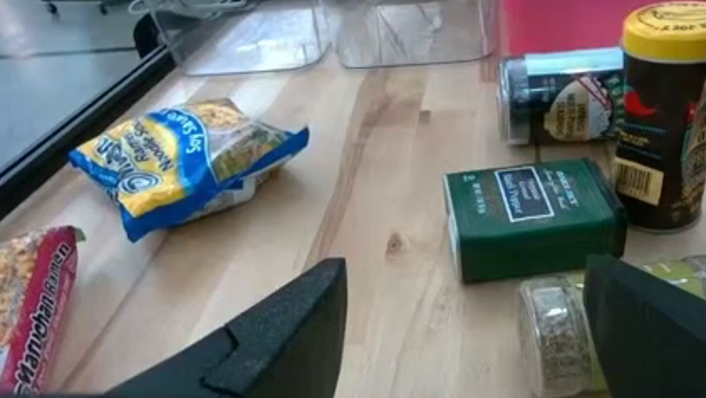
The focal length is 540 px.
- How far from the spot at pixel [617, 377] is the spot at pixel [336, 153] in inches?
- 12.4 inches.
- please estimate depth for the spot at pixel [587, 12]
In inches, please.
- 16.1 inches.
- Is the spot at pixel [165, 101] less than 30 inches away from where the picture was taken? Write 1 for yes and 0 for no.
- 1
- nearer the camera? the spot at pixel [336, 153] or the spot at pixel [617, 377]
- The spot at pixel [617, 377].
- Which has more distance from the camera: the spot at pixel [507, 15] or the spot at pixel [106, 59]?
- The spot at pixel [106, 59].
